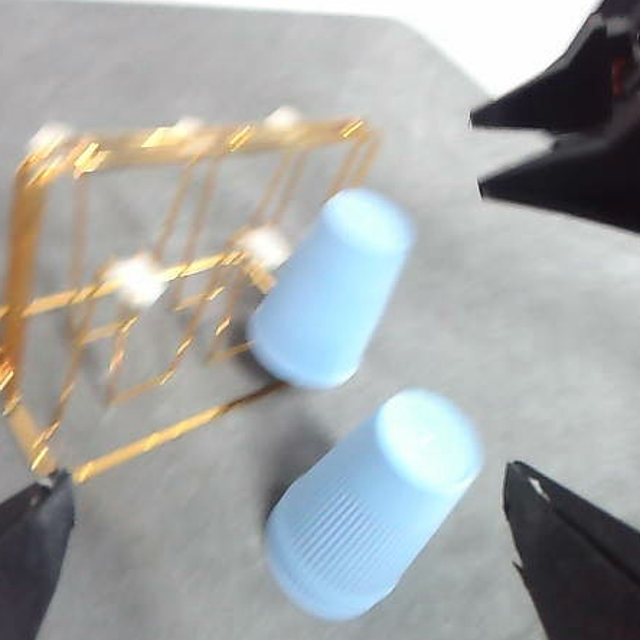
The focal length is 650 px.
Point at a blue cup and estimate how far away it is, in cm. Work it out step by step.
Position in the image: (348, 528)
Endpoints: (319, 462), (426, 543)
Apparent size = √((426 - 319)² + (543 - 462)²) = 134 px
Real size ≈ 6.8 cm
Distance = focal length · real size / apparent size = 650 · 6.8 / 134 = 33.0 cm
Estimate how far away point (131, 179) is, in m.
0.577
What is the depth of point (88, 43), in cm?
69.3
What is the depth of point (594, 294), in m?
0.747
